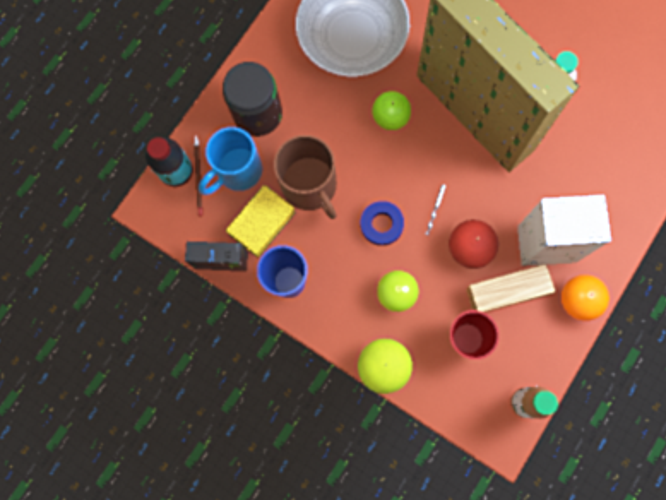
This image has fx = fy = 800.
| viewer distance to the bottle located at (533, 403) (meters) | 1.051 |
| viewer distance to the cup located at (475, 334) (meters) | 1.189 |
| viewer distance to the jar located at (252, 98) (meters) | 1.142 |
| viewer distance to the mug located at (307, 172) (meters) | 1.243 |
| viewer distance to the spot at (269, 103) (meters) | 1.159 |
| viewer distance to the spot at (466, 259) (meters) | 1.159 |
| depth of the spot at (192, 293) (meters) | 2.042 |
